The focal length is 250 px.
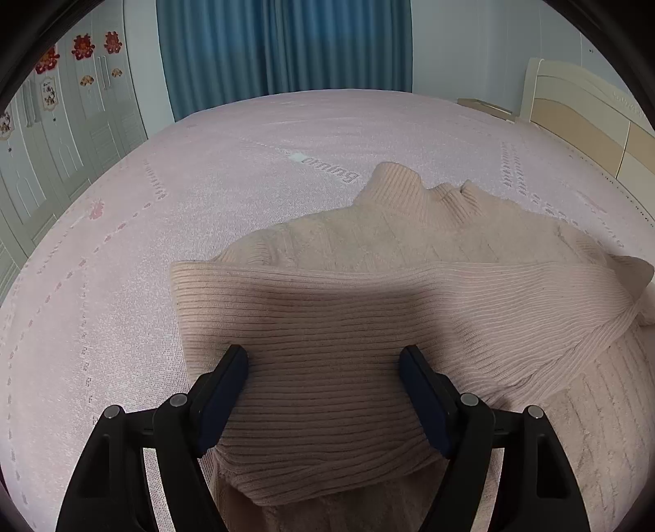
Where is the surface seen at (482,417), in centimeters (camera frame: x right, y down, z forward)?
(4.9, 4.1, 5.9)

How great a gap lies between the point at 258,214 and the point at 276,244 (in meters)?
0.07

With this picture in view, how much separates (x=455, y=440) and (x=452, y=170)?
0.34m

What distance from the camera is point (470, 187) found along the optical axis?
213 mm

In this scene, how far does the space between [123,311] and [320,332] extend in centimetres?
16.4

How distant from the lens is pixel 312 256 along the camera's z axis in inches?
6.68

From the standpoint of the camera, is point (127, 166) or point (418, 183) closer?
point (418, 183)

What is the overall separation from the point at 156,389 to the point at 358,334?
0.409ft

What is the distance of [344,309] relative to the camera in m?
0.14

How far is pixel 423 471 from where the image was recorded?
85 millimetres

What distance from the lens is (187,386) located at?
119mm

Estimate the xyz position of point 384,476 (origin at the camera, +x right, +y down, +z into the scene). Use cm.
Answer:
(2.7, 8.6, 8.7)

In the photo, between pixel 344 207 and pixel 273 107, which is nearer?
pixel 344 207

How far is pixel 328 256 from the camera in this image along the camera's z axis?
6.69 inches

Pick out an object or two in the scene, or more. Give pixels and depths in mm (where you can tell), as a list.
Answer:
- beige ribbed sweater [393,246]: 173 mm
- pink bed cover [123,254]: 206 mm
- cream headboard [590,111]

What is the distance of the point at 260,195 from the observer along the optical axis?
9.90 inches

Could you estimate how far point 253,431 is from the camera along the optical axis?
9.6 cm

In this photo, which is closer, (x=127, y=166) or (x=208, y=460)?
(x=208, y=460)
